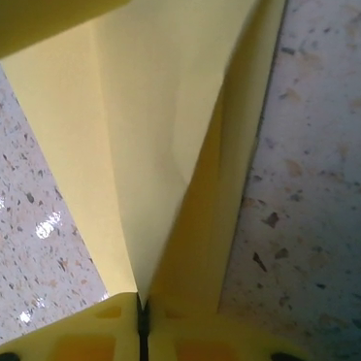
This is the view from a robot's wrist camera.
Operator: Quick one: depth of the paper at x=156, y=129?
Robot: About 85 mm
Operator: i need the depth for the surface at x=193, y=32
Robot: About 73 mm
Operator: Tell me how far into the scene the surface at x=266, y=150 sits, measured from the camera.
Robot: About 74 mm
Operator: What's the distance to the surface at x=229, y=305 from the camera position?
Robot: About 89 mm
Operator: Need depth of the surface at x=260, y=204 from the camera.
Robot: About 78 mm
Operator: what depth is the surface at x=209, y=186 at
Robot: About 82 mm
